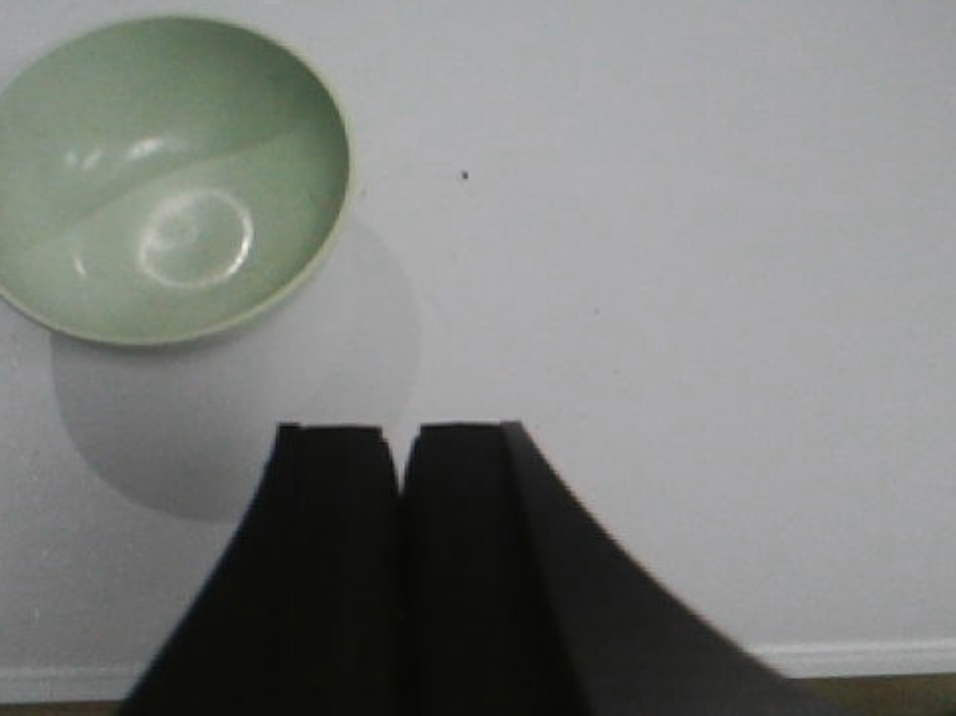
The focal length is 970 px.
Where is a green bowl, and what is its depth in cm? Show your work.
Pixel: (153, 187)
Opposite edges: (154, 18), (154, 344)
Apparent size = 344 - 18 = 326 px
Physical size ≈ 12.4 cm
Distance = focal length · physical size / apparent size = 970 · 12.4 / 326 = 36.9 cm
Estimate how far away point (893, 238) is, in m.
0.40
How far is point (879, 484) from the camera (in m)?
0.35
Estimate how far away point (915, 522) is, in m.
0.35
